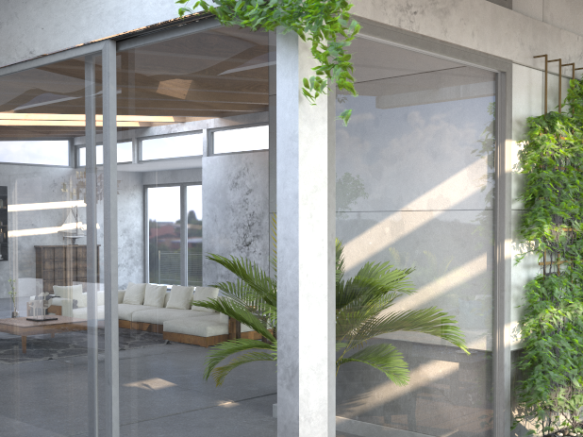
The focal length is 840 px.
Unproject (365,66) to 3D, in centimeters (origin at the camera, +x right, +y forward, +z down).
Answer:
(39, 446, -80)

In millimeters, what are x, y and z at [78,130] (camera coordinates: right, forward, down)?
(-1349, 5396, -555)

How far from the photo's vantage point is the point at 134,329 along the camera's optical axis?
512cm

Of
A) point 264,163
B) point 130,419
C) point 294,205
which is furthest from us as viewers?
point 130,419

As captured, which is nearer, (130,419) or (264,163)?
(264,163)

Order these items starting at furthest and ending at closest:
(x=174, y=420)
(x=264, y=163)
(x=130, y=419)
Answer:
(x=130, y=419) > (x=174, y=420) > (x=264, y=163)

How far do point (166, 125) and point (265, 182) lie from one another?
35.5 inches

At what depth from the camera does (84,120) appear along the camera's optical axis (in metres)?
5.35

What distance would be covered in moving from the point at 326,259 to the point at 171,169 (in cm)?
122

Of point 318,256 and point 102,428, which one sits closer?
point 318,256

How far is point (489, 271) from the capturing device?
5340mm

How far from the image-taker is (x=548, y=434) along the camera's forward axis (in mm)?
5531

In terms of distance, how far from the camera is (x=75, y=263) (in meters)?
5.42

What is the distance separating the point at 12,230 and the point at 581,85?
4091mm

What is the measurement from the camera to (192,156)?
4725 mm

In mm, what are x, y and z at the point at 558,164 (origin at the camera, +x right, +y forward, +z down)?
(1811, 5622, -364)

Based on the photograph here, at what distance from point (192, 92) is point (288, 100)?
33.8 inches

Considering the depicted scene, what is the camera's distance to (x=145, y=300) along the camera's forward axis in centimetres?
504

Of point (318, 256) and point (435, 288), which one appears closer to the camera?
point (318, 256)

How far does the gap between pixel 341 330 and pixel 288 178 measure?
2.81 ft

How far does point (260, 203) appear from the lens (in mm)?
4336

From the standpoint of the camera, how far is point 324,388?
4130 millimetres

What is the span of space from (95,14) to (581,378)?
13.5ft
